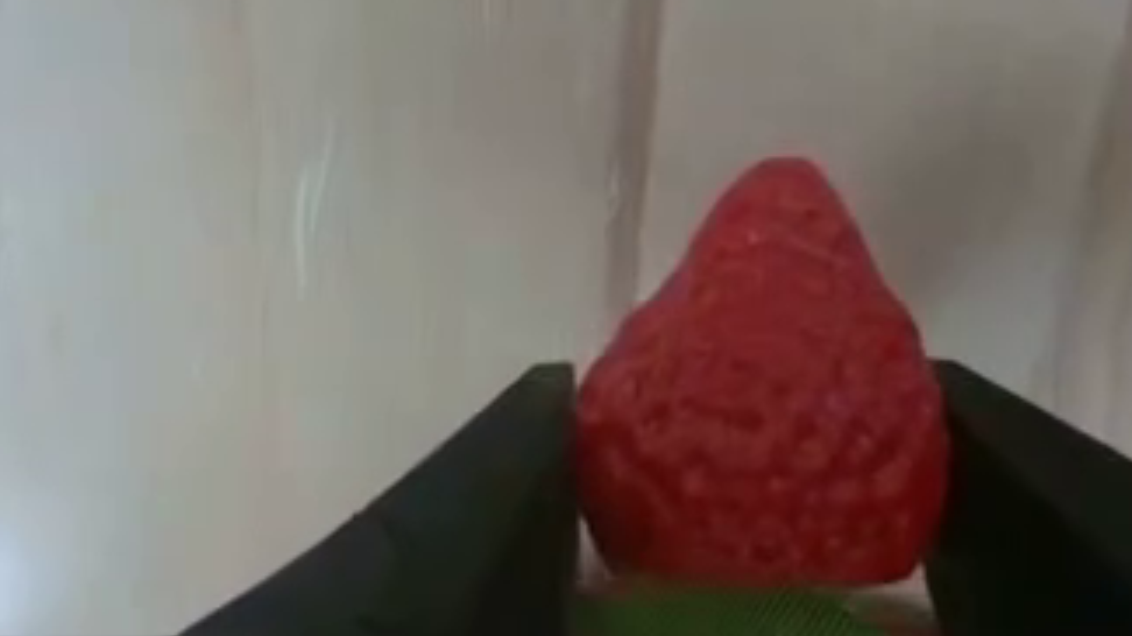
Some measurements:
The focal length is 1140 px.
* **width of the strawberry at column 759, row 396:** 26mm
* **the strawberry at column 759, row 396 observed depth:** 82mm
